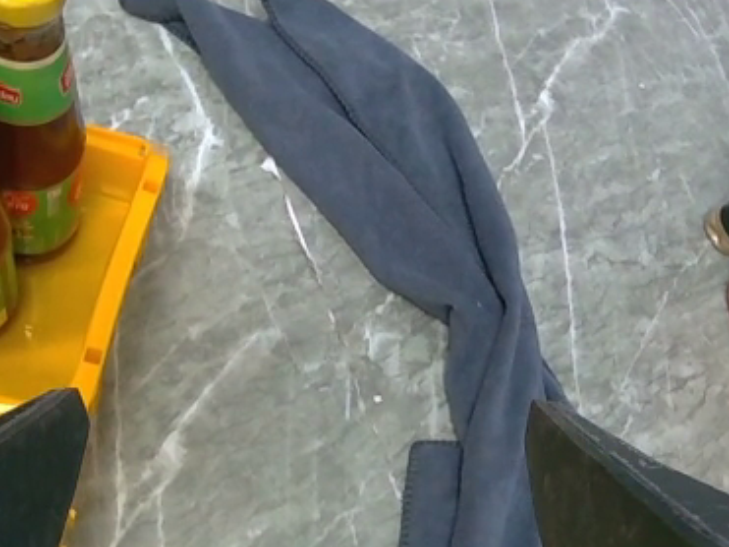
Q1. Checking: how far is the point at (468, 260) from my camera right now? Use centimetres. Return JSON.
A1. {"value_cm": 47.9}

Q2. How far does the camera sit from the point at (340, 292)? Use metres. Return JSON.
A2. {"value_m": 0.465}

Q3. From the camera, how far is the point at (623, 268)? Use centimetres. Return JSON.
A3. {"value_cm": 55.4}

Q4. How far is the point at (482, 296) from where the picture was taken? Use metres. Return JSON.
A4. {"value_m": 0.472}

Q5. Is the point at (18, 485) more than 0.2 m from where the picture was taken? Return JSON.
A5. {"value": false}

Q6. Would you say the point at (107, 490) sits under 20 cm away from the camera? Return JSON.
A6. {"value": false}

